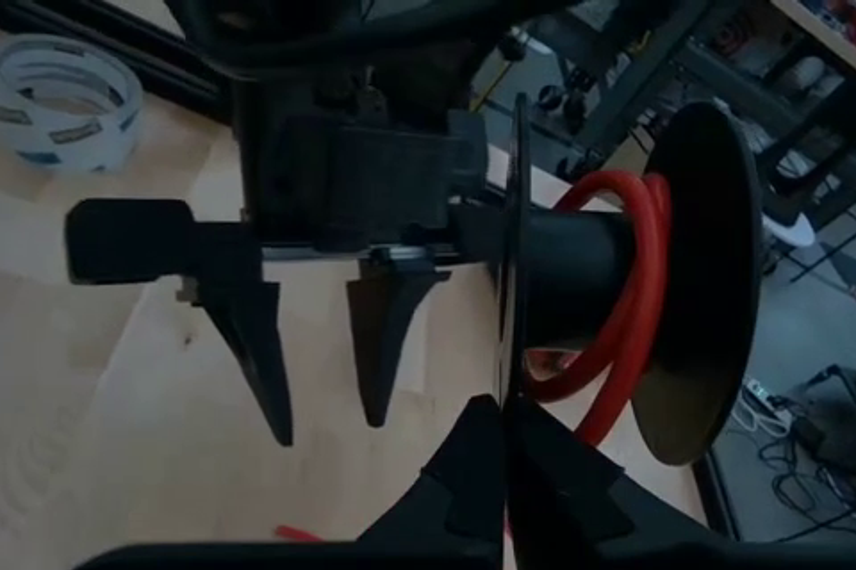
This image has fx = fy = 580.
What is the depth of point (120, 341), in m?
0.366
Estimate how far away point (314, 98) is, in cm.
20.7
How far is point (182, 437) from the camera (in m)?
0.352
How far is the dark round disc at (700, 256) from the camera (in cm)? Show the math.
Real span ≈ 7.1 cm
Edge pixels: (690, 461), (709, 104)
Span in pixels = √((709 − 690)² + (461 − 104)²) = 358 px
Distance from the camera = focal length × real span ÷ span in pixels = 580 × 7.1 ÷ 358 = 11.5 cm
